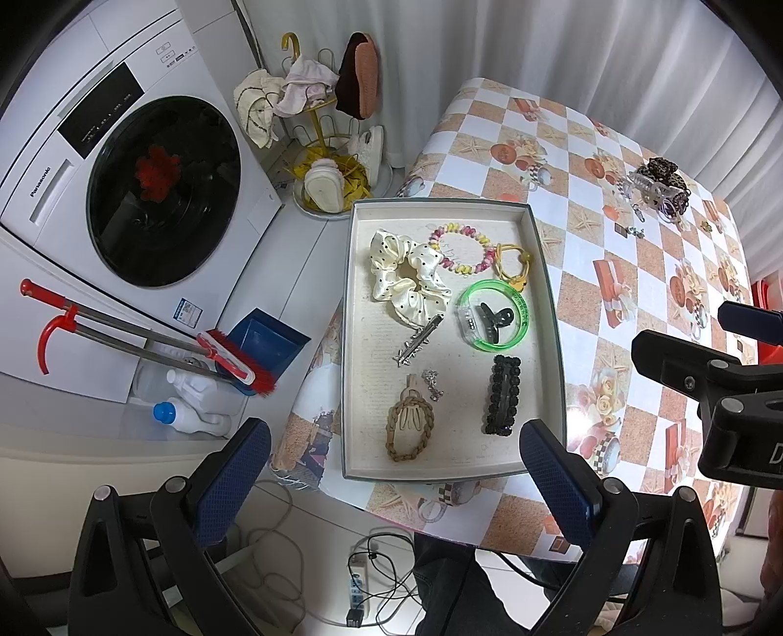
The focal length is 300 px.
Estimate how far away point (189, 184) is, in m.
0.57
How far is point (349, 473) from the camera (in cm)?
25.2
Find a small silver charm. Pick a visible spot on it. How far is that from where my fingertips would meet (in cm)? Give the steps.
Where the fingertips would meet: pixel (394, 413), depth ≈ 13.1 cm
Small silver charm: pixel (430, 376), depth ≈ 29.5 cm
Ahead = object depth - fingertip depth = 29.5 - 13.1 = 16.4 cm
Right of the fingertips ≈ 3.6 cm
Down from the fingertips ≈ 0.7 cm
Straight-line distance = sqrt(ahead^2 + right^2 + down^2) = sqrt(16.4^2 + 3.6^2 + 0.7^2) = 16.8 cm
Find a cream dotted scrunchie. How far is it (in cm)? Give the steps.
Pixel: (414, 306)
Edges: (371, 264), (449, 299)
Apparent span = sqrt((449 - 371)^2 + (299 - 264)^2) = 85 px
Actual span ≈ 8.9 cm
Depth = focal length * actual span / apparent span = 300 * 8.9 / 85 = 31.4 cm
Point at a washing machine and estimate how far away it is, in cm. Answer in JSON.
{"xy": [167, 160], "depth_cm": 46.2}
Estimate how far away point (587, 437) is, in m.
0.27
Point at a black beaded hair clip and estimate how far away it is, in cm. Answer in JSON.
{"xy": [504, 398], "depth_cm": 28.2}
